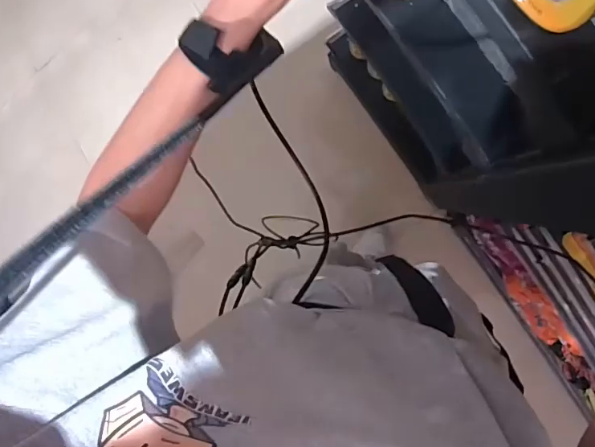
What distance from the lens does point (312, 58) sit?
62.58 inches

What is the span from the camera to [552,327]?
41.14 inches

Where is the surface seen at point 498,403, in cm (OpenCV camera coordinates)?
(16.0, 15.2, 36.4)

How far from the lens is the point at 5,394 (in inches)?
7.75

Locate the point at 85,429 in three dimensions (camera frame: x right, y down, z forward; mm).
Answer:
(-98, 99, 203)

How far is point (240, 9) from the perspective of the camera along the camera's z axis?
0.312m

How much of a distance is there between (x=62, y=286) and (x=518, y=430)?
0.337m

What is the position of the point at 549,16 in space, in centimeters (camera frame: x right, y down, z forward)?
(18.1, -14.2, 29.8)

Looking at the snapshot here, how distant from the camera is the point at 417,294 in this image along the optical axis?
0.547 m

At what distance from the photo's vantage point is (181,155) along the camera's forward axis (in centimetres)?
39.0

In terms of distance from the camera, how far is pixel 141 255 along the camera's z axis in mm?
355

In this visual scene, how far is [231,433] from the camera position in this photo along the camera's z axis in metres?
0.249

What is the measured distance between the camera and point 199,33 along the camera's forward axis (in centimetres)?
32.6
